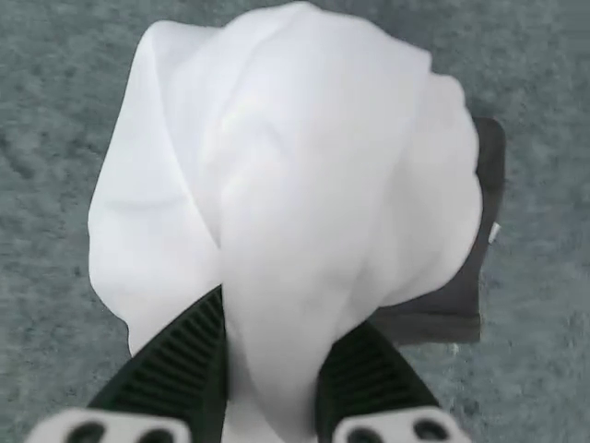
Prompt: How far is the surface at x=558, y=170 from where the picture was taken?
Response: ~34.0 cm.

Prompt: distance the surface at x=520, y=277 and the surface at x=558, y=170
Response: ~9.3 cm.

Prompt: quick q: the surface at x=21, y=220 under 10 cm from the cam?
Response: No.

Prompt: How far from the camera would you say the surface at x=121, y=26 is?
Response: ~27.1 cm.

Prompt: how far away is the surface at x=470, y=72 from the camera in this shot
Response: ~32.1 cm.

